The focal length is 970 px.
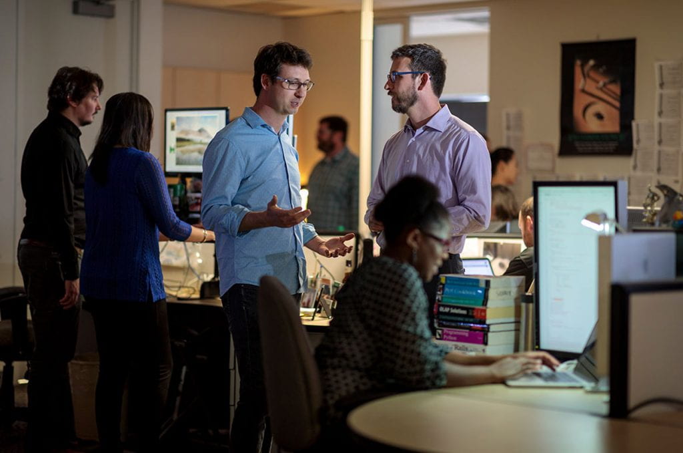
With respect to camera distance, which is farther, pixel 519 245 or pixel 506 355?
pixel 519 245

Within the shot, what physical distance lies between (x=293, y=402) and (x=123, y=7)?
5125mm

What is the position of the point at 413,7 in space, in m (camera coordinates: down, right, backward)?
(-1.93, 0.63, -8.53)

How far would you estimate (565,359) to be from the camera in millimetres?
2756

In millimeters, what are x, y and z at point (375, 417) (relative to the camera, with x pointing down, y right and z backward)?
(415, 73, -2102)

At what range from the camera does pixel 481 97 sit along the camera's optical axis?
11938mm

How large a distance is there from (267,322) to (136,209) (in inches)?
52.7

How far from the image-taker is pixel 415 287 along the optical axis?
231 centimetres

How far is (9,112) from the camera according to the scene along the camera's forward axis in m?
6.28

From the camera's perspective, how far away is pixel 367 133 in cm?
498

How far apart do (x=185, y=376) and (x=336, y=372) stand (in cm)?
280

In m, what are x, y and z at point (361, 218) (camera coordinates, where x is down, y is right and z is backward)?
(-0.05, 0.11, -5.27)

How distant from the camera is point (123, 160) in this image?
3.68 meters

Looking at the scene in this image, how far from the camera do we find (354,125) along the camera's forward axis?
9.02m

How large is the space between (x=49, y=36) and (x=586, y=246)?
191 inches

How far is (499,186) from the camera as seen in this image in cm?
663

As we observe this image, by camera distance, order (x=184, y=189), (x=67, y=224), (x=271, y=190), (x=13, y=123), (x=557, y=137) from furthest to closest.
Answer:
(x=557, y=137) > (x=13, y=123) > (x=184, y=189) > (x=67, y=224) > (x=271, y=190)

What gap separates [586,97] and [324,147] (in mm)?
2142

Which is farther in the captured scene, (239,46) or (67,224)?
(239,46)

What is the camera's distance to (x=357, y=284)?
2.38 meters

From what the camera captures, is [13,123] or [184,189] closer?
[184,189]

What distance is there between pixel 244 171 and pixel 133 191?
611 mm

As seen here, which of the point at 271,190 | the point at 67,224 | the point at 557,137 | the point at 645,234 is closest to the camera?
the point at 645,234
